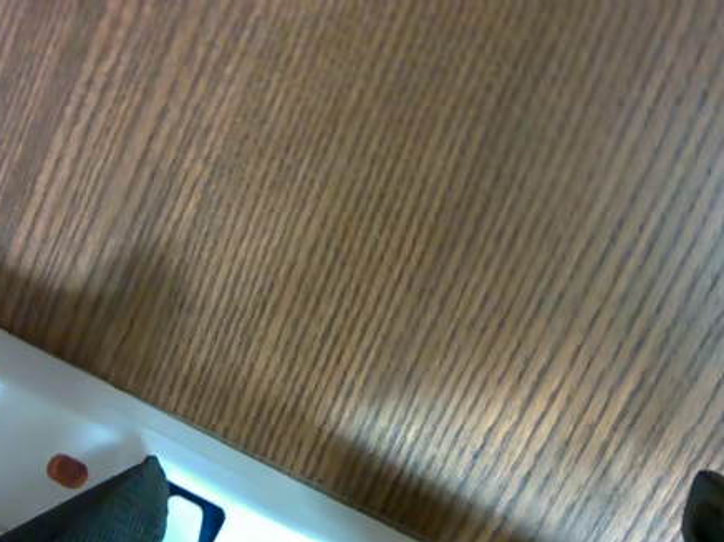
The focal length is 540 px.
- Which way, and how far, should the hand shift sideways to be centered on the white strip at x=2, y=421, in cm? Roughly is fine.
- 8 centimetres left
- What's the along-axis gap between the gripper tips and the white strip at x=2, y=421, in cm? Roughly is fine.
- 1 centimetre
